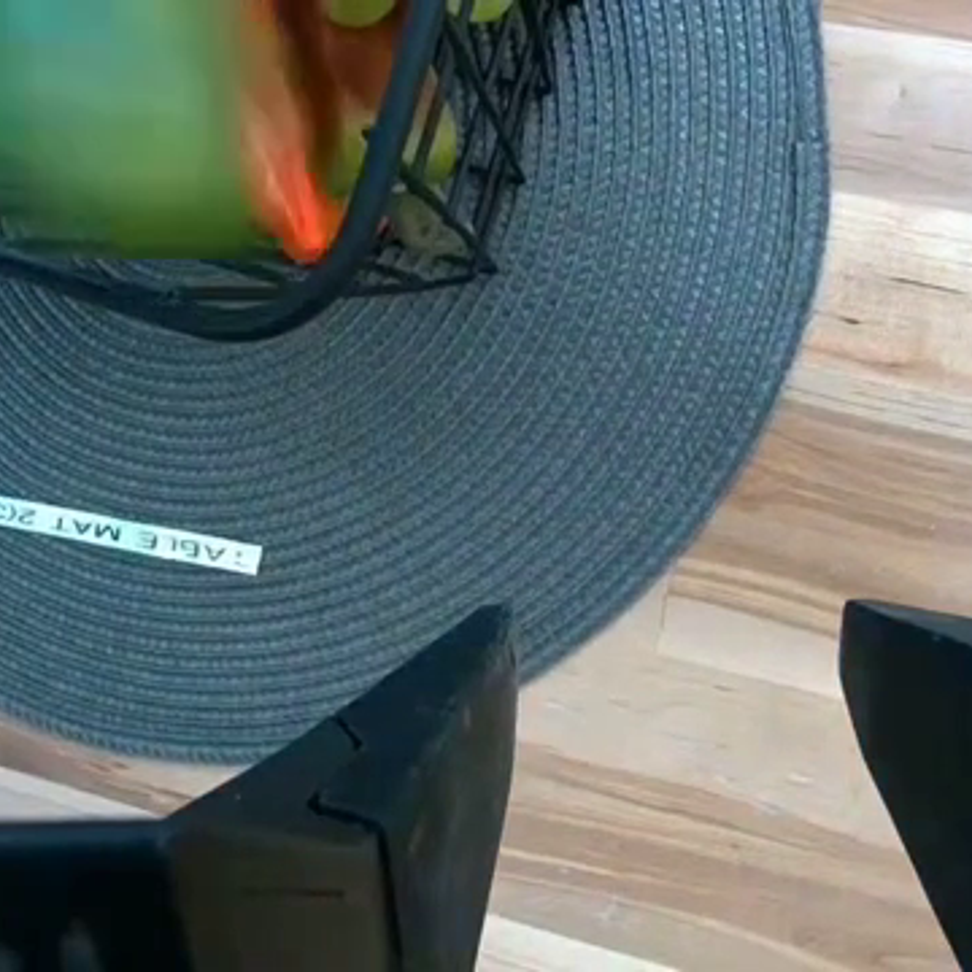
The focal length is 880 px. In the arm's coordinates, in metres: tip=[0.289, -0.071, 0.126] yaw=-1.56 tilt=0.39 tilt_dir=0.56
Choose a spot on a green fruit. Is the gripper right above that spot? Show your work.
Green fruit: at (79, 90)
Going straight down, the gripper lands at: (745, 540)
Offset right in the picture ≈ -0.157 m
Offset up in the picture ≈ 0.113 m
Picture right, in the arm's axes = (cos(yaw), sin(yaw)) = (cos(-1.56), sin(-1.56)) = (0.011, -1.000)
Picture up, in the arm's axes = (-sin(yaw), cos(yaw)) = (1.000, 0.011)
Move = offset right × picture right + offset up × picture up = -0.157 × (0.011, -1.000) + 0.113 × (1.000, 0.011) = (0.111, 0.158) m
Goal = tip + move = (0.289, -0.071) + (0.111, 0.158) = (0.400, 0.087) m
Distance to move = √(0.111² + 0.158²) = 0.193 m
Lined up (within 0.02 m)? 0.193 ≥ 0.02, so no
